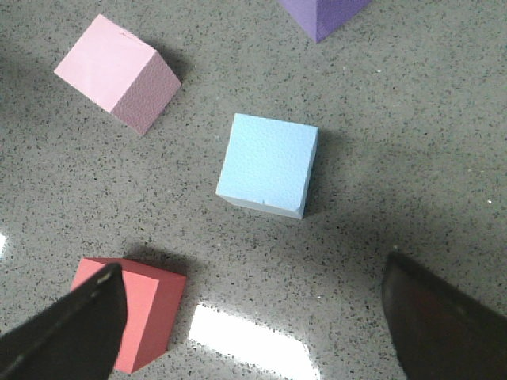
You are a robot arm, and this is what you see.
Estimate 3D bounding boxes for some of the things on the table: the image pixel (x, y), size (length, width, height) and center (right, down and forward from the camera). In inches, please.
- pink cube: [123, 74]; [2.5, 2.3, 2.4]; [-4.3, -3.6, 12.9] in

